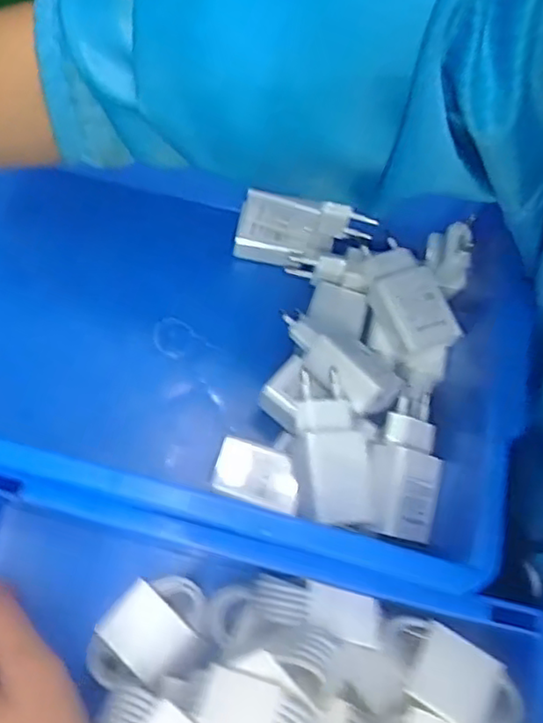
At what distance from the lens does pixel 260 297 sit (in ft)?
1.486

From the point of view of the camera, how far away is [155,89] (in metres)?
0.277

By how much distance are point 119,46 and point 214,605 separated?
0.278 m

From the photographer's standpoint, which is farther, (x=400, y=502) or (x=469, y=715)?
(x=400, y=502)

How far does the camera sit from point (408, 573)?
0.312 m

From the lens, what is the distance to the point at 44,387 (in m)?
0.397

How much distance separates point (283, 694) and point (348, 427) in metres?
0.133

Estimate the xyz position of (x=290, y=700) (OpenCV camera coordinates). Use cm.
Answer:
(0.7, 15.0, 29.6)

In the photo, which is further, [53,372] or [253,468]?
[53,372]

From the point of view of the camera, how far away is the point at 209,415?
418mm

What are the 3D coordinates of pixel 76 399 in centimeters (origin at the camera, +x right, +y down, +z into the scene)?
(-12.3, 2.4, 40.1)

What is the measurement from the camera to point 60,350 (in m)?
0.413

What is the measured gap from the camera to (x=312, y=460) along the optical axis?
342 millimetres

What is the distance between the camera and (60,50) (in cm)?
28.1

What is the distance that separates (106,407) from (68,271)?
0.098m

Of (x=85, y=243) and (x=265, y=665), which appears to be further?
(x=85, y=243)

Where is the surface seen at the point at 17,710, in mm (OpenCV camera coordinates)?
(-100, 137, 249)

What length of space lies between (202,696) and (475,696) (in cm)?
12.7

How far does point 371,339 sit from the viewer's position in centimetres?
40.9

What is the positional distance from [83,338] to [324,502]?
192 millimetres

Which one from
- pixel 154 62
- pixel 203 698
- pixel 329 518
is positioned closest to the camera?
pixel 154 62

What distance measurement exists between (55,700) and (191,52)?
10.74 inches

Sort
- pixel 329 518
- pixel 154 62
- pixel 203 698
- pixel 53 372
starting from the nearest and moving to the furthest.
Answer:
pixel 154 62
pixel 203 698
pixel 329 518
pixel 53 372
